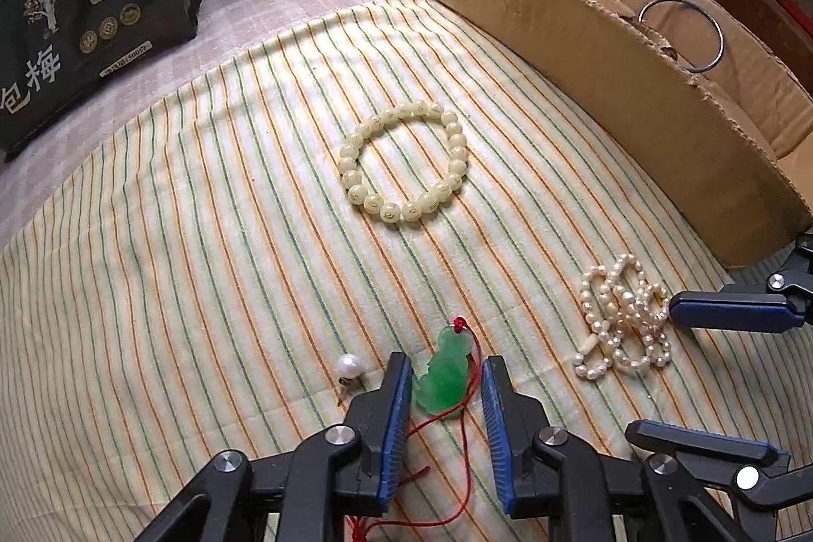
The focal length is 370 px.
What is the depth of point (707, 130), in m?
0.11
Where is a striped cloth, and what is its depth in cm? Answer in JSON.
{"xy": [171, 314], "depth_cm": 11.7}
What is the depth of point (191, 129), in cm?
14.6
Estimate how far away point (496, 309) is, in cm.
13.2
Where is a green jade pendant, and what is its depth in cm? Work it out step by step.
Location: (443, 384)
Opposite edges: (427, 412), (468, 332)
Size in pixels = √((468 - 427)² + (412 - 332)²) = 90 px
True size ≈ 3.1 cm
Distance = focal length × true size / size in pixels = 370 × 3.1 / 90 = 12.7 cm
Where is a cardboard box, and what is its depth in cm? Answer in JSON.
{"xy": [736, 144], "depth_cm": 10.4}
